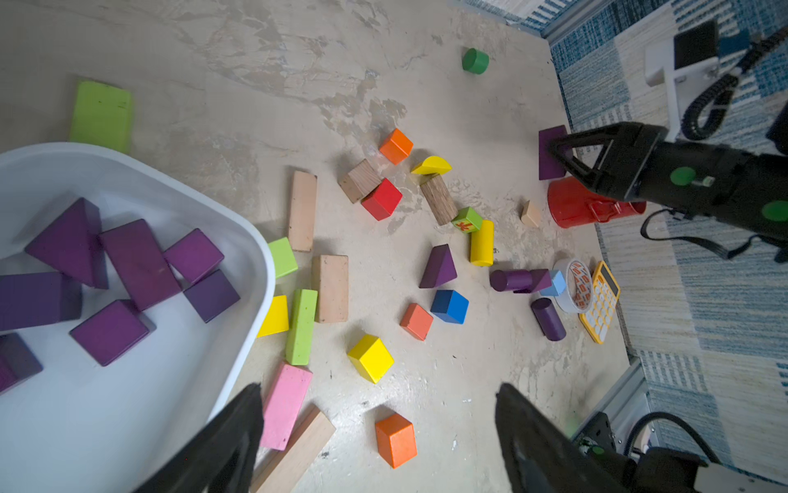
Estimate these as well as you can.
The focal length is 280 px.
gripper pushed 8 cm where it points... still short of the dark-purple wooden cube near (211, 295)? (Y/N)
Y
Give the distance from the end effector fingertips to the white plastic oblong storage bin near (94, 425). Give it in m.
0.228 m
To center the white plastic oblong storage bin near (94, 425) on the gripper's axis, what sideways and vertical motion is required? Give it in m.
0.196 m to the left, 0.104 m down
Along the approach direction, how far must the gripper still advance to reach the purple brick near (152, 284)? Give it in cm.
10.4 cm
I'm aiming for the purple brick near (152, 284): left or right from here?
Left
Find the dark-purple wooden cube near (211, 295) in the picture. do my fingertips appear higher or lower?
Lower
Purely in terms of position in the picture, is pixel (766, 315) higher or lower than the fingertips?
Higher
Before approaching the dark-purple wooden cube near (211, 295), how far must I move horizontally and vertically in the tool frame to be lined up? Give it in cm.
13.4 cm to the left, 4.8 cm down
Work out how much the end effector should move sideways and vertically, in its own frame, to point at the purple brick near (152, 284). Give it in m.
0.168 m to the left, 0.031 m down
